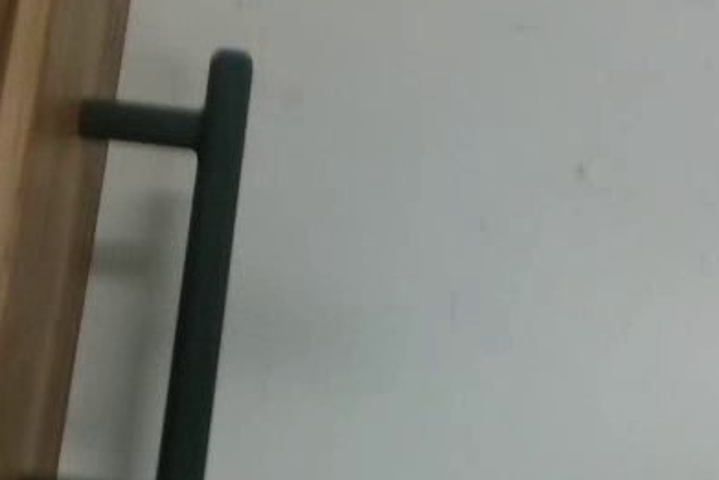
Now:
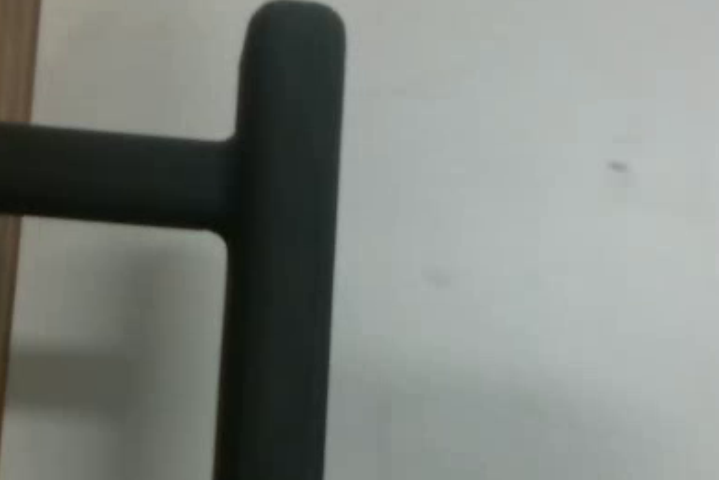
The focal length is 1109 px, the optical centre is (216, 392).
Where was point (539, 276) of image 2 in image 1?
[558, 221]
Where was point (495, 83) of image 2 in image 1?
[535, 118]
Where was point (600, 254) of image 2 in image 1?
[593, 210]
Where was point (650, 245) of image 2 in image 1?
[621, 207]
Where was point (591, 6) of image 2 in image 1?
[589, 79]
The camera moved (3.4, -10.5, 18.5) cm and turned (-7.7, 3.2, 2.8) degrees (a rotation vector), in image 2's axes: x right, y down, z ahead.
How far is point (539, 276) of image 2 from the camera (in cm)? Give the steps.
Match in image 1: (558, 221)
Lens distortion: small
Corrected for the turn = (558, 221) rotated by (7.7, -3.2, -2.8) degrees = (488, 53)
Shift in y = 53 - 276 = -223 px
Pixels from centre = 53 - 392 = -339 px
Depth = (focal length · move down - pixels from centre · move ahead) / shift = (1109 · (-10.5) - (-339) · 18.5) / (-223) = (-11644.5 - (-6271.5)) / (-223) = -5373 / (-223) = 24.1 cm
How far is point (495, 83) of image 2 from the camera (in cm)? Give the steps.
Match in image 1: (535, 118)
Lens distortion: small
Corrected for the turn = (535, 118) rotated by (7.7, -3.2, -2.8) degrees = (464, -56)
Shift in y = -56 - 83 = -139 px
Pixels from centre = -56 - 392 = -448 px
Depth = (focal length · move down - pixels from centre · move ahead) / shift = (1109 · (-10.5) - (-448) · 18.5) / (-139) = (-11644.5 - (-8288)) / (-139) = -3356.5 / (-139) = 24.1 cm
